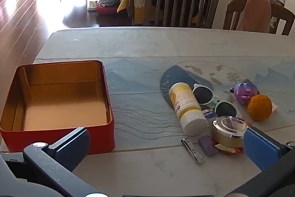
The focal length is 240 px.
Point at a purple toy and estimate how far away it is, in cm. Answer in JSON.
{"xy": [246, 91], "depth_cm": 49.3}
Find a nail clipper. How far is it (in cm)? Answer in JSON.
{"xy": [193, 151], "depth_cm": 38.9}
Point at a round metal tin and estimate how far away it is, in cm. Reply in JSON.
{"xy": [229, 131], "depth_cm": 39.1}
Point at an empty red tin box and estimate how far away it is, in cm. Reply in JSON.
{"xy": [58, 105], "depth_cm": 43.3}
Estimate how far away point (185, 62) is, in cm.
63.6
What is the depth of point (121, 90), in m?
0.507
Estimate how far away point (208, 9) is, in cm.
146.1
